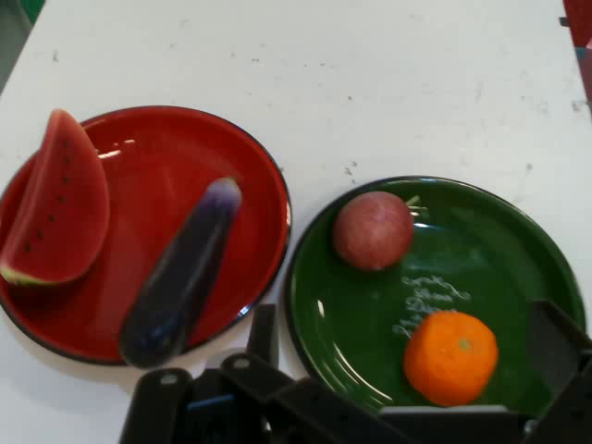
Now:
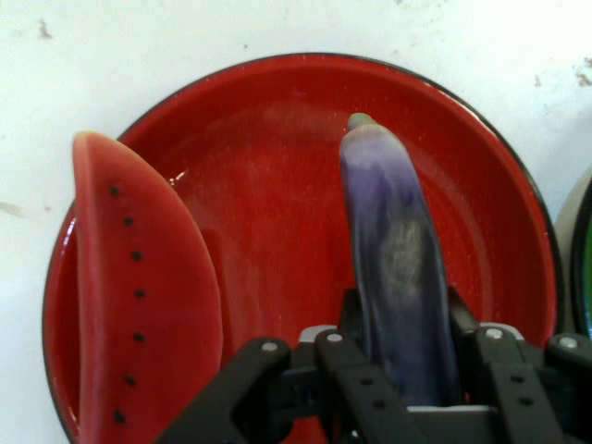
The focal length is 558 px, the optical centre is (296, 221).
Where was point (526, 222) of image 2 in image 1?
[280, 220]
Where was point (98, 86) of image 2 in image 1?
[77, 97]
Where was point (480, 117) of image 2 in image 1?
[276, 164]
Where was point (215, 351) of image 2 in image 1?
[93, 252]
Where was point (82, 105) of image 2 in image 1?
[63, 105]
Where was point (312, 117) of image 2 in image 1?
[196, 145]
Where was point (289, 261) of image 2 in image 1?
[156, 220]
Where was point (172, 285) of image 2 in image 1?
[80, 204]
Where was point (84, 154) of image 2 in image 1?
[56, 119]
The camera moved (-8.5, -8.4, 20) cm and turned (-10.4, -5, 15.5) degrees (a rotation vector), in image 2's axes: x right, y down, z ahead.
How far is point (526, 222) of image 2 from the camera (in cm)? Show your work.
In image 1: (280, 220)
Lens distortion: small
With the camera's turn undone = (280, 220) rotated by (10.4, 5, -15.5) degrees = (315, 116)
Parallax in x = 315 - 526 = -211 px
Pixels from centre = 315 - 296 = 19 px
Depth = (focal length × move right - pixels from centre × move ahead) / parallax = (558 × (-8.5) - 19 × 20) / (-211) = (-4743 - 380) / (-211) = -5123 / (-211) = 24.3 cm
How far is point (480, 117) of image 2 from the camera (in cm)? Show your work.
In image 1: (276, 164)
Lens distortion: small
With the camera's turn undone = (276, 164) rotated by (10.4, 5, -15.5) degrees = (295, 61)
Parallax in x = 295 - 480 = -185 px
Pixels from centre = 295 - 296 = -1 px
Depth = (focal length × move right - pixels from centre × move ahead) / parallax = (558 × (-8.5) - (-1) × 20) / (-185) = (-4743 - (-20)) / (-185) = -4723 / (-185) = 25.5 cm
